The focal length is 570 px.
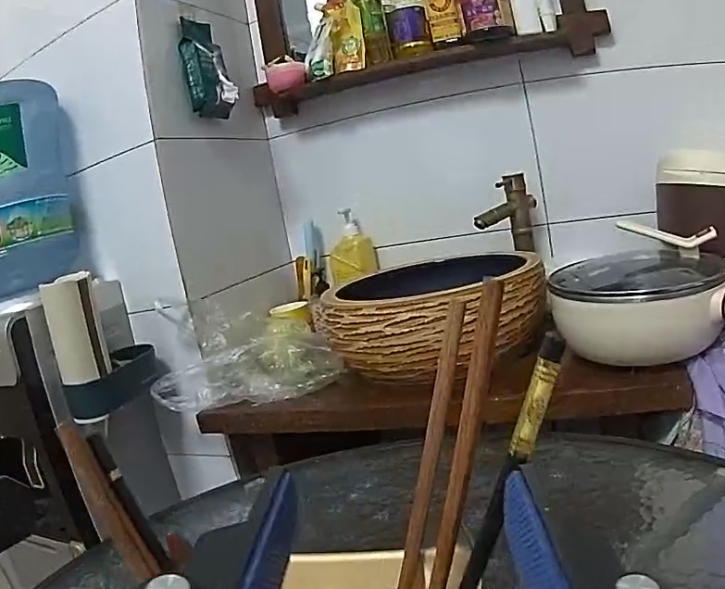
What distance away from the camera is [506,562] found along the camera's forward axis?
417 mm

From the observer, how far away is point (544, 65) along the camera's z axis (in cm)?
105.6

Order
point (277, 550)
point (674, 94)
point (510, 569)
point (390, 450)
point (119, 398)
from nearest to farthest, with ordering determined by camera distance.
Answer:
point (277, 550)
point (510, 569)
point (390, 450)
point (119, 398)
point (674, 94)

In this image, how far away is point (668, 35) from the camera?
0.949 meters

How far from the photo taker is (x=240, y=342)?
3.256 ft

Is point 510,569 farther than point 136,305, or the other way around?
point 136,305

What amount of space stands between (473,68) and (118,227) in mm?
774

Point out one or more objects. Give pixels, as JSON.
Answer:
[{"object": "black gold-banded chopstick", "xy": [515, 457]}]

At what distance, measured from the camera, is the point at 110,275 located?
103.2cm

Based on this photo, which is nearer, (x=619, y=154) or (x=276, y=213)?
(x=619, y=154)

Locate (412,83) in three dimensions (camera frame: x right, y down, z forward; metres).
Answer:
(0.102, -0.453, 1.161)

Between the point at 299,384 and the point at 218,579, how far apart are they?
2.872 ft

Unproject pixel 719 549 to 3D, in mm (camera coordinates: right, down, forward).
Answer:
(276, 196, 346)

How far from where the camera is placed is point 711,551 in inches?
13.70

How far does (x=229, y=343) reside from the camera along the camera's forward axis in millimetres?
977

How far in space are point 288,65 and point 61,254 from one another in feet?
1.980

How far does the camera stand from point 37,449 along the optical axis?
827mm

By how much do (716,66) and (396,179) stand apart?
73.2cm
